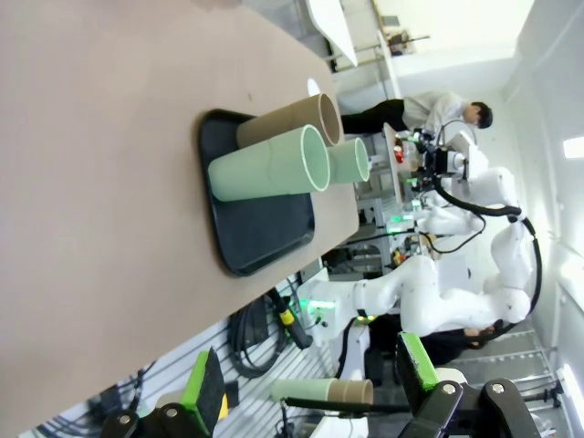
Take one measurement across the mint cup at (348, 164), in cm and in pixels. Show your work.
Real span ≈ 7.9 cm
Edges: (347, 141), (350, 182)
Apparent span = √((350 - 347)² + (182 - 141)²) = 41 px
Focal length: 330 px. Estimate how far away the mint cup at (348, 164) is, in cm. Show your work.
Depth = focal length × real span / apparent span = 330 × 7.9 / 41 = 63.6 cm
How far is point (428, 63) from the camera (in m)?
3.53
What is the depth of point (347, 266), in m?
2.84
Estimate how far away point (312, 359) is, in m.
1.00
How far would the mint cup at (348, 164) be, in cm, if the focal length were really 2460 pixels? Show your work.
Depth = focal length × real span / apparent span = 2460 × 7.9 / 41 = 474.0 cm
